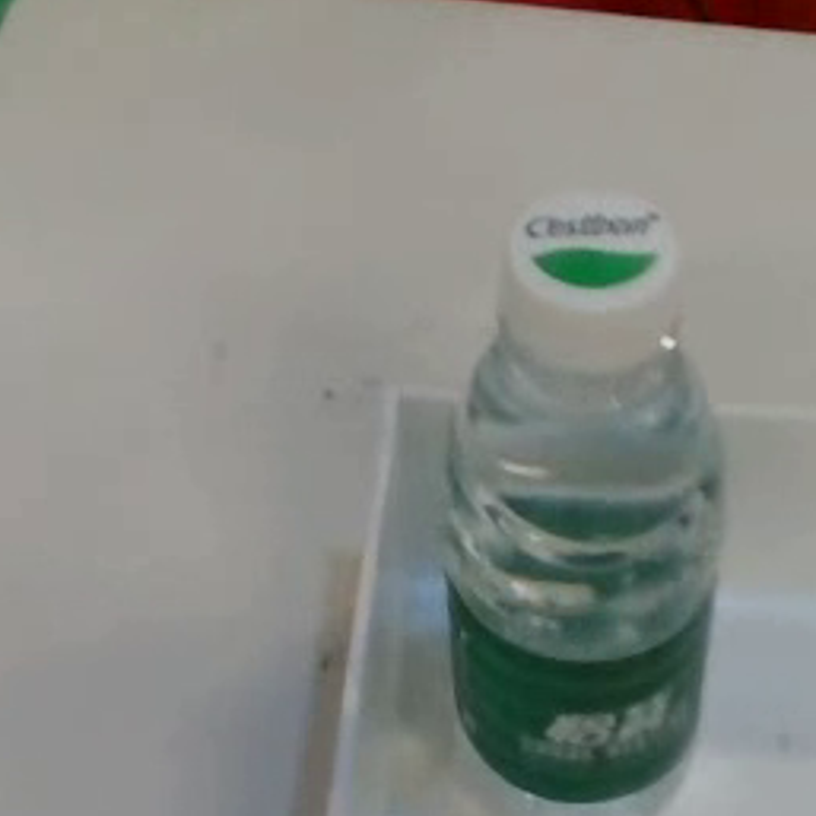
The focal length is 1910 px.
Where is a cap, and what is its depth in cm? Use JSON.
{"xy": [595, 265], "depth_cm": 33.8}
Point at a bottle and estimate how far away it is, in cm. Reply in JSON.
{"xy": [588, 471], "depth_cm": 36.8}
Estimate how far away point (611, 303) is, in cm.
33.5
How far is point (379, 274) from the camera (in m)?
0.595
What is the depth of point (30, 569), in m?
0.533
